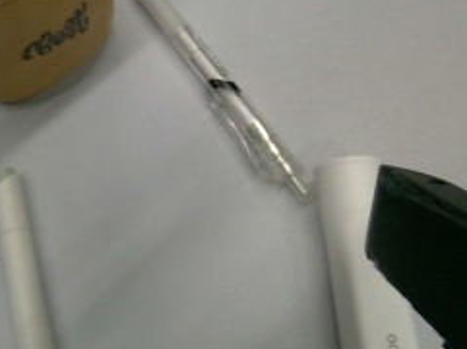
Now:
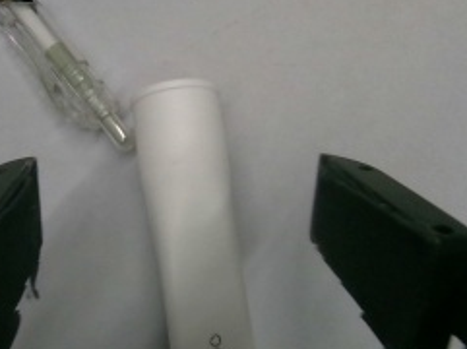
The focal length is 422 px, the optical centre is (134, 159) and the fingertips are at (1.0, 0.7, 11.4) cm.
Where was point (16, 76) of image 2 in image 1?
[218, 139]
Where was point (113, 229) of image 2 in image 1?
[293, 258]
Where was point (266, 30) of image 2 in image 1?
[404, 124]
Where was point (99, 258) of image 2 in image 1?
[283, 278]
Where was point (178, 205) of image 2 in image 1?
[358, 242]
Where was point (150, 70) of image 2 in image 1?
[318, 145]
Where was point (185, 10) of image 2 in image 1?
[342, 105]
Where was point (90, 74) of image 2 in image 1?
[280, 144]
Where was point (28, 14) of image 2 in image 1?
[234, 98]
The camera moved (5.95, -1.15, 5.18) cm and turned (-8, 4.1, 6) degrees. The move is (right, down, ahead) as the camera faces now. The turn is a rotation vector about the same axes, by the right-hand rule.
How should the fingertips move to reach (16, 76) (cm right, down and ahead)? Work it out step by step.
Same point in image 1: (218, 139)
Lens distortion: small
Without the rotation = (218, 139) rotated by (8, -4.1, -6) degrees = (183, 73)
Disparity in x = 183 - 16 = 167 px
Pixels from centre = 183 - 134 = 49 px
Depth = (focal length · move right - pixels from centre · move ahead) / disparity = (422 · 5.95 - 49 · 5.18) / 167 = (2510.9 - 253.82) / 167 = 2257.08 / 167 = 13.5 cm
Right of the camera = (x - centre x) · depth / focal length = (16 - 134) · 13.5 / 422 = -3.8 cm
Down from the camera = (y - centre y) · depth / focal length = (76 - 159) · 13.5 / 422 = -2.7 cm
From the fingertips = (right, down, depth) - fingertips = (-3.8, -2.7, 13.5) - (1.0, 0.7, 11.4) = (-4.8, -3.4, 2.1) cm
Would the fingertips close on that exact spot? no
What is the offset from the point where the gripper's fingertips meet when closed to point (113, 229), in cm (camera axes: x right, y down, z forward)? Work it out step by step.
Same point in image 1: (293, 258)
Lens distortion: small
Without the rotation = (293, 258) rotated by (8, -4.1, -6) degrees = (263, 181)
Disparity in x = 263 - 113 = 150 px
Pixels from centre = 263 - 134 = 129 px
Depth = (focal length · move right - pixels from centre · move ahead) / disparity = (422 · 5.95 - 129 · 5.18) / 150 = (2510.9 - 668.22) / 150 = 1842.68 / 150 = 12.3 cm
Right of the camera = (x - centre x) · depth / focal length = (113 - 134) · 12.3 / 422 = -0.6 cm
Down from the camera = (y - centre y) · depth / focal length = (229 - 159) · 12.3 / 422 = 2.0 cm
From the fingertips = (right, down, depth) - fingertips = (-0.6, 2.0, 12.3) - (1.0, 0.7, 11.4) = (-1.6, 1.3, 0.9) cm
Would the fingertips close on that exact spot? maybe
